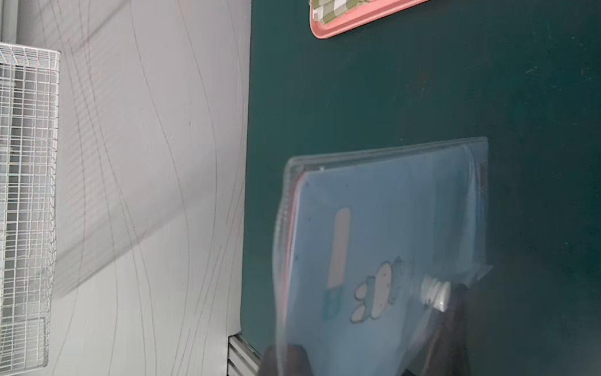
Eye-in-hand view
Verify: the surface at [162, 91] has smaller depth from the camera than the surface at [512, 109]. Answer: nope
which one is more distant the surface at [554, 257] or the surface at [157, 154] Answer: surface at [157, 154]
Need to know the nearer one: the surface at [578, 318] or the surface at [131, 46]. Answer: surface at [578, 318]
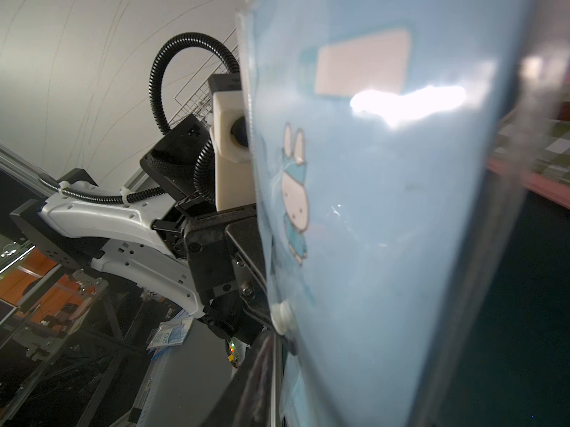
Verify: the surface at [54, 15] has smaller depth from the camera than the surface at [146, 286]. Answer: nope
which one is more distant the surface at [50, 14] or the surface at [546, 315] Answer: surface at [50, 14]
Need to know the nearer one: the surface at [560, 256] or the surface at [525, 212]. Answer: surface at [560, 256]
